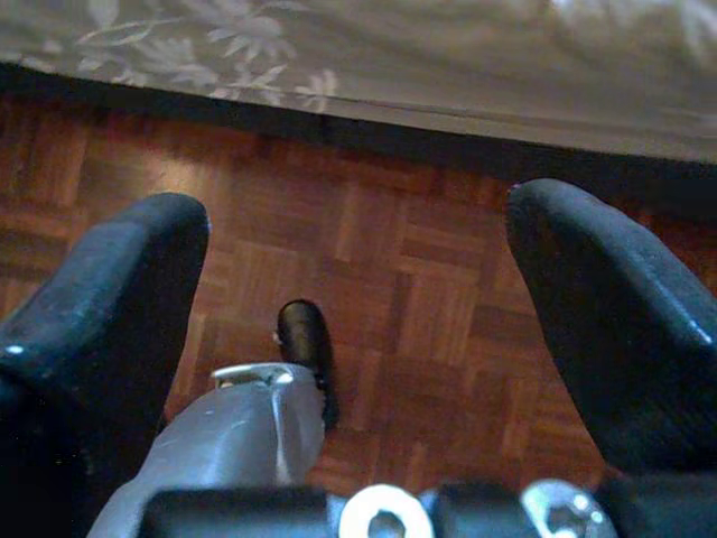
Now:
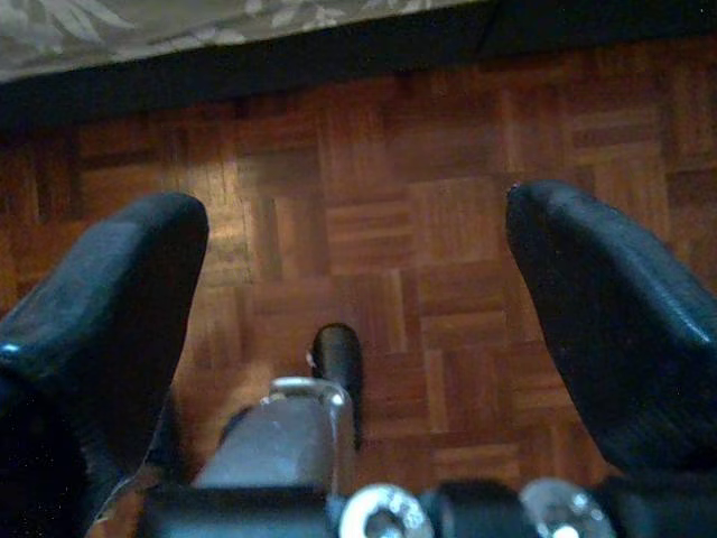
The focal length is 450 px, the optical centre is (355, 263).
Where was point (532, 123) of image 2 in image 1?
[372, 214]
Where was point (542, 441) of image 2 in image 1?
hidden
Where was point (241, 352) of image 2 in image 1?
hidden
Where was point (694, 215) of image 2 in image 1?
[493, 338]
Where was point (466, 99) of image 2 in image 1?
[318, 174]
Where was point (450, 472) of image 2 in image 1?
hidden
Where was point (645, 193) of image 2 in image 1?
[457, 306]
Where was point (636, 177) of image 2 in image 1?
[453, 290]
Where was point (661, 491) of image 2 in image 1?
on the gripper
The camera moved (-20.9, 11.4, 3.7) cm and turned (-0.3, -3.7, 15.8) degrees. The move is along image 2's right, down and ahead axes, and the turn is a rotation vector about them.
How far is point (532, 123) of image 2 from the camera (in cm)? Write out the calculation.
Same point in image 1: (372, 214)
Lens distortion: small
With the camera's turn undone = (372, 214) rotated by (0.3, 3.7, -15.8) degrees = (386, 205)
Shift in x = 386 - 532 = -146 px
Pixels from centre = 386 - 355 = 31 px
Depth = (focal length * move right - pixels from centre * move ahead) / shift = (450 * (-20.9) - 31 * 3.7) / (-146) = (-9405 - 114.7) / (-146) = -9519.7 / (-146) = 65.2 cm
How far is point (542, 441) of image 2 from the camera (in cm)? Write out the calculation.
Same point in image 1: hidden, so can't triangulate
Depth ≈ 65.7 cm
